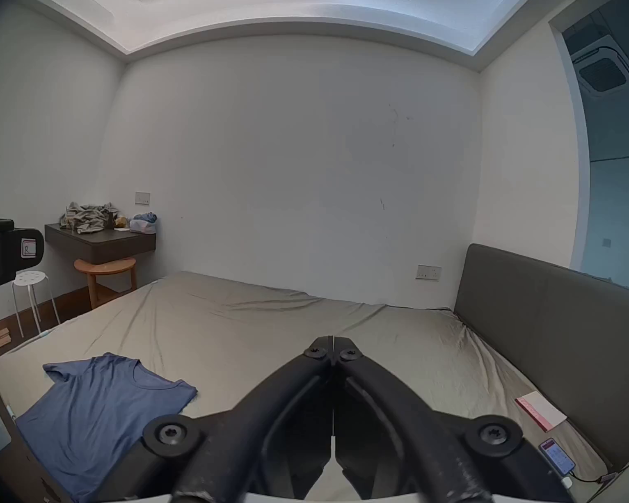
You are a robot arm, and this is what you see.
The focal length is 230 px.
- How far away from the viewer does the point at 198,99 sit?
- The point at 198,99 sits about 137.3 centimetres away.
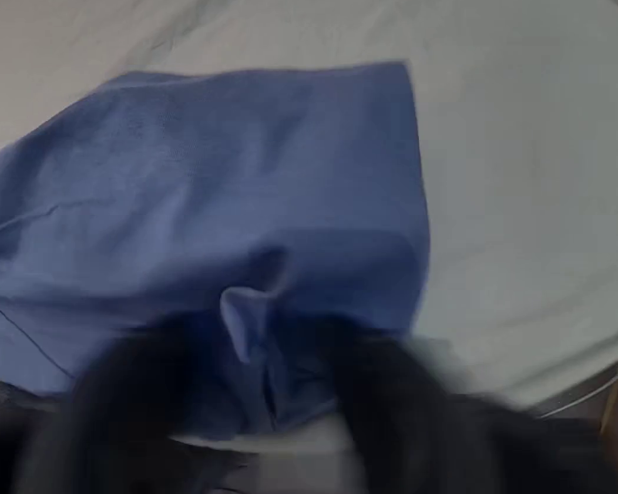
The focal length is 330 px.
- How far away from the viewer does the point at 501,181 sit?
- The point at 501,181 sits about 15.3 centimetres away.
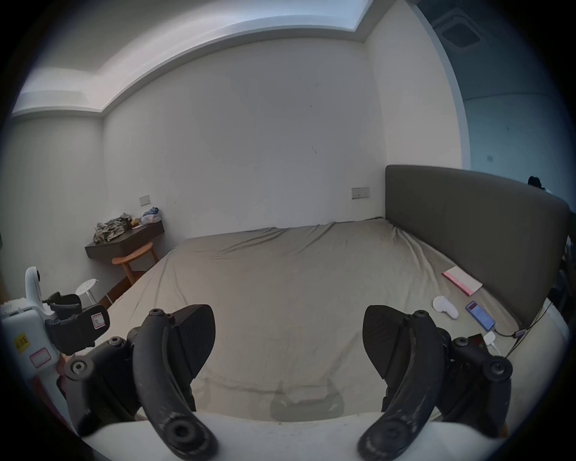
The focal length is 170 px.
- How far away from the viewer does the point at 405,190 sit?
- The point at 405,190 sits about 107.5 centimetres away.
